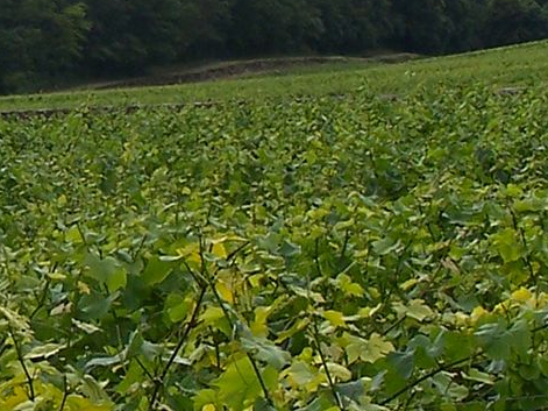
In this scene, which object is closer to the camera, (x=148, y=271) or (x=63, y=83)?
(x=148, y=271)

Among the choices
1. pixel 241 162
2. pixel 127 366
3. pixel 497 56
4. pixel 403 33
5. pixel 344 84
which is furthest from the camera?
pixel 403 33

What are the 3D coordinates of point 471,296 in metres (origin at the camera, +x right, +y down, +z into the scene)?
(0.70, 0.33, 6.10)

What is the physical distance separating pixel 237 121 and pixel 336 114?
1.34 metres

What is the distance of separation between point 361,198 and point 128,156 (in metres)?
7.53

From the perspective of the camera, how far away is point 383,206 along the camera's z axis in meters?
9.42

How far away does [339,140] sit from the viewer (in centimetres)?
1653

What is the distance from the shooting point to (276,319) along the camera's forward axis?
556 cm

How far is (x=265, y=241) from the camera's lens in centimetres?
608

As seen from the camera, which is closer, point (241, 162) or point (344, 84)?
point (241, 162)

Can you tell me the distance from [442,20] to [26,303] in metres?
70.8

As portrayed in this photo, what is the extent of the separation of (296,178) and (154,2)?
4907 cm

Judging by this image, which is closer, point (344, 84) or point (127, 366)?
point (127, 366)

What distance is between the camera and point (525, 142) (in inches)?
632

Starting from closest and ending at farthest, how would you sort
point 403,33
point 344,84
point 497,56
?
point 344,84 < point 497,56 < point 403,33

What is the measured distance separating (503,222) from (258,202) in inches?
145

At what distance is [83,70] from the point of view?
59534mm

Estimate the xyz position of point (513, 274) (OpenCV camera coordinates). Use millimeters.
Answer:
(857, 249, 6195)

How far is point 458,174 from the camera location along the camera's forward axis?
14.0 m

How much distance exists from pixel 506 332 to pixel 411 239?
127 inches

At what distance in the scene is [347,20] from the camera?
70.1 meters

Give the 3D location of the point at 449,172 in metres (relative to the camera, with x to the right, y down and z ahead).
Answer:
(1.26, -0.25, 12.26)

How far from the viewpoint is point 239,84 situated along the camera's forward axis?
152ft
